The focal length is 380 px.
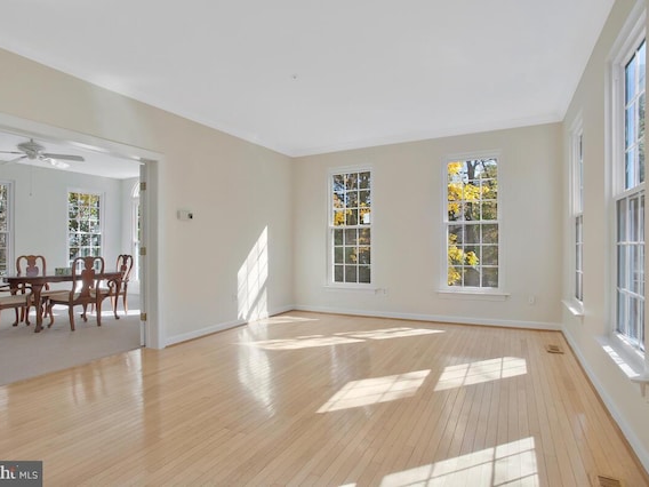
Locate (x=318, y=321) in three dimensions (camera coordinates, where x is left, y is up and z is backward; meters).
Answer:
(0.10, -1.21, -5.85)

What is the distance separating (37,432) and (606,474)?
10.7 ft

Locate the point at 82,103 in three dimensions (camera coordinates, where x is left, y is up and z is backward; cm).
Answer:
(231, 134, -365)

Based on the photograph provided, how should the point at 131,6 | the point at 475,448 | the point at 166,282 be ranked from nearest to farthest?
the point at 475,448, the point at 131,6, the point at 166,282

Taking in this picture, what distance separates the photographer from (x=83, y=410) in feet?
8.95

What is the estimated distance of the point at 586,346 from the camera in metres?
3.34

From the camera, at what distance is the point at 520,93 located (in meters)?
4.25

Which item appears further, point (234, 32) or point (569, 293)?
point (569, 293)

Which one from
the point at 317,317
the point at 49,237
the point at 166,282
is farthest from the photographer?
the point at 49,237

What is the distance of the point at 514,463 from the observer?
2.00 m

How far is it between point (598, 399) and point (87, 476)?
3368 millimetres

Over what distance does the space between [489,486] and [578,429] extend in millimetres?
976

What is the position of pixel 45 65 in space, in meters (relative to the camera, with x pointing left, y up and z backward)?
(2.44, 1.55, -3.34)

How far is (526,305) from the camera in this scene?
516 centimetres

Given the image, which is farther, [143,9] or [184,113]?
[184,113]

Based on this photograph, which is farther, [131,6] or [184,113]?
[184,113]

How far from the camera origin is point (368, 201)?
20.7 feet

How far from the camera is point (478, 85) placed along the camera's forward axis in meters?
4.02

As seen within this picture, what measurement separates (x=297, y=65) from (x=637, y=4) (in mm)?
2497

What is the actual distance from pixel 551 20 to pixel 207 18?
2592 millimetres

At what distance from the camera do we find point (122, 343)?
4589mm

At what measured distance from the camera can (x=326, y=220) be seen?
6613 millimetres

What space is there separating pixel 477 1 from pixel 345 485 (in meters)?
3.12
